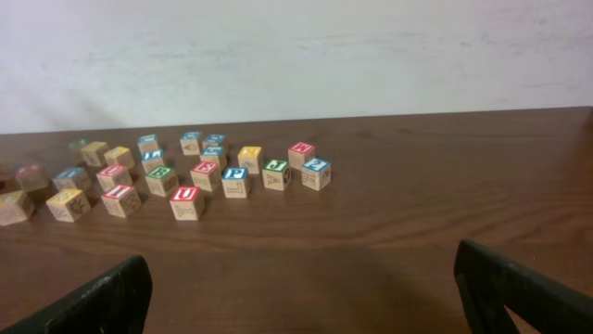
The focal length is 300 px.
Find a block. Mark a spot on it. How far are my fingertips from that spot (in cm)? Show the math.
Where the fingertips would meet: at (292, 276), depth ≈ 9.5 cm
Block: at (69, 204), depth ≈ 37.5 cm
Ahead = object depth - fingertip depth = 37.5 - 9.5 = 28.0 cm
Right of the fingertips ≈ -28.2 cm
Down from the fingertips ≈ 1.4 cm
Distance = √(ahead² + right² + down²) = √(28.0² + (-28.2)² + 1.4²) = 39.8 cm
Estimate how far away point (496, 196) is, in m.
0.38
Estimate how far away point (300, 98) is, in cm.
60.2
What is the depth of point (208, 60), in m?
0.57
